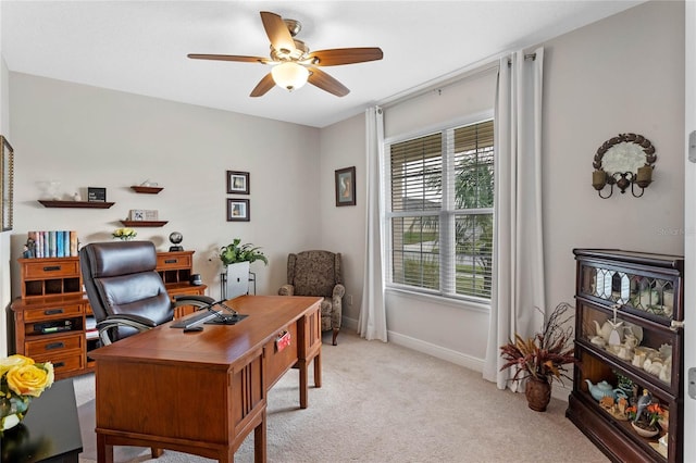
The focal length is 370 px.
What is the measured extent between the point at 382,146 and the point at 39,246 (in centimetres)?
342

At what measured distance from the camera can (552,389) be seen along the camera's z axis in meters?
2.80

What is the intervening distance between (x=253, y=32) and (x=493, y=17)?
65.2 inches

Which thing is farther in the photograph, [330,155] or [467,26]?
[330,155]

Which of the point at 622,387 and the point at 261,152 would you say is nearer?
the point at 622,387

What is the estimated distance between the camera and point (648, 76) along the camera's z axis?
2.29 metres

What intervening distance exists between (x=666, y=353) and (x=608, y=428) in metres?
0.58

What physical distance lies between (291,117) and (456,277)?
2874 mm

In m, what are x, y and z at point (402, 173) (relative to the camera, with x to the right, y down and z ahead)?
(0.62, -0.66, 4.13)

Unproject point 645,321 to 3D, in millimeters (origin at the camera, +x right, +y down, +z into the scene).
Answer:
(1586, 478, 1946)

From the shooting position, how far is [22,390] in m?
1.09

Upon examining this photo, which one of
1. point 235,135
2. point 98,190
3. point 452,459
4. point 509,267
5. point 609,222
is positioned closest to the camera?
point 452,459

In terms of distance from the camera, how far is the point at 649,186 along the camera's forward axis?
2.26m

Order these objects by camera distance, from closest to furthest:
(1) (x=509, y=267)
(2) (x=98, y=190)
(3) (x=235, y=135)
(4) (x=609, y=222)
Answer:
(4) (x=609, y=222) → (1) (x=509, y=267) → (2) (x=98, y=190) → (3) (x=235, y=135)

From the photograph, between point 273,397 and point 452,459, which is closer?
point 452,459

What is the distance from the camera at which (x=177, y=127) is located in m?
4.09

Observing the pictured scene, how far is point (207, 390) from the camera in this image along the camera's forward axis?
156 centimetres

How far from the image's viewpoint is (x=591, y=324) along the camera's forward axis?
2.40 meters

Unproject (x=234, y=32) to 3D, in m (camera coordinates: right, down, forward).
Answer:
(-0.81, -1.42, 2.60)

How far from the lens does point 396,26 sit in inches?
101

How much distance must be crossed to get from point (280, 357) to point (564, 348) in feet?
6.91

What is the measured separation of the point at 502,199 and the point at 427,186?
1002 mm

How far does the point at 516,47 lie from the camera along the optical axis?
2859 mm
